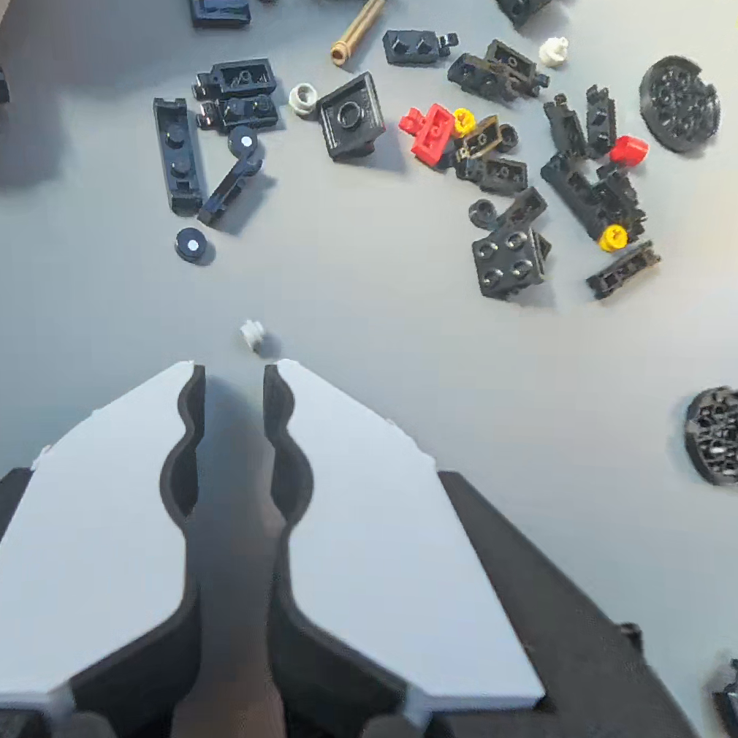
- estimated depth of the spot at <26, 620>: 6 centimeters
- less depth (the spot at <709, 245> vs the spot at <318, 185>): The spot at <318, 185>
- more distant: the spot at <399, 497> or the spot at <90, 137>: The spot at <90, 137>
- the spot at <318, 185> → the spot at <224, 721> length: 14 centimeters
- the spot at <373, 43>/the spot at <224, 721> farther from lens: The spot at <373, 43>
